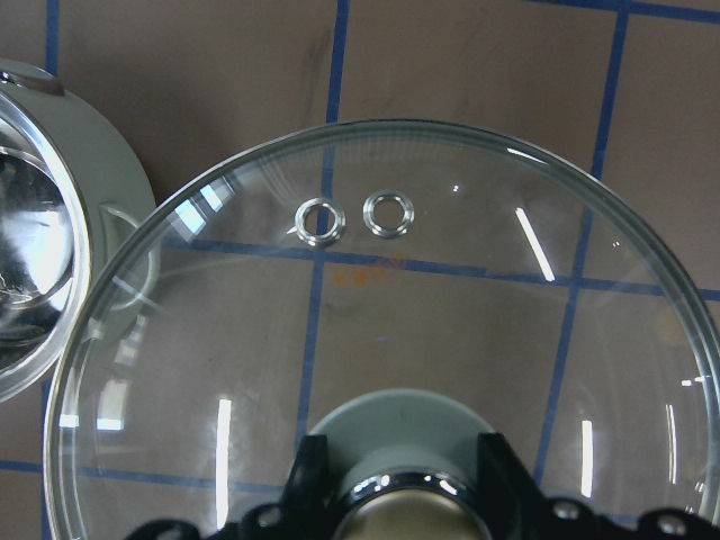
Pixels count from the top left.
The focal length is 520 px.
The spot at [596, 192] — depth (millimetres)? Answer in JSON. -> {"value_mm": 210}
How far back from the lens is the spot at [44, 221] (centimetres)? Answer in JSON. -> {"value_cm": 40.5}
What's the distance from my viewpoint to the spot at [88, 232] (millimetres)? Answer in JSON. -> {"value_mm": 330}
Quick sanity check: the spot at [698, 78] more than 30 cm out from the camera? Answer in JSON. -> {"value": true}
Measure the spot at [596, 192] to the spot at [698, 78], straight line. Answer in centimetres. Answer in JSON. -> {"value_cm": 33.0}
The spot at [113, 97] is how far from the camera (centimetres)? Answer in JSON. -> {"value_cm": 44.4}
